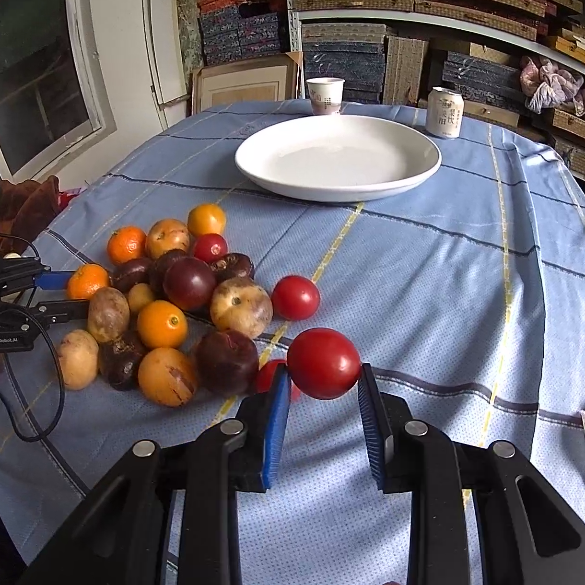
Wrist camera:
> Someone says the paper cup is farther from the camera than the red cherry tomato at (321, 359). Are they right?
yes
> Suppose a depth sensor read the paper cup as exactly as far away as the red cherry tomato at (321, 359), and the reading for the red cherry tomato at (321, 359) was accurate. Was the reading for the paper cup too high or too low?
too low
